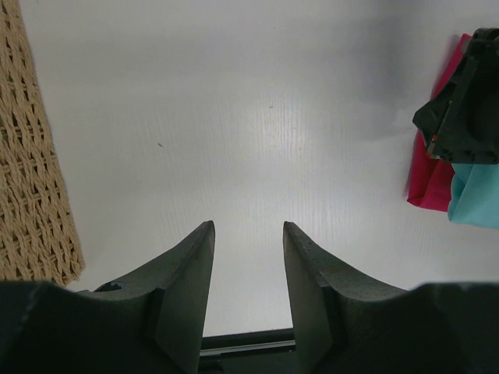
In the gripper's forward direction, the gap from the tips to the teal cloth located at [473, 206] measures 10.1 centimeters.
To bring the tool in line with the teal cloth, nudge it right.
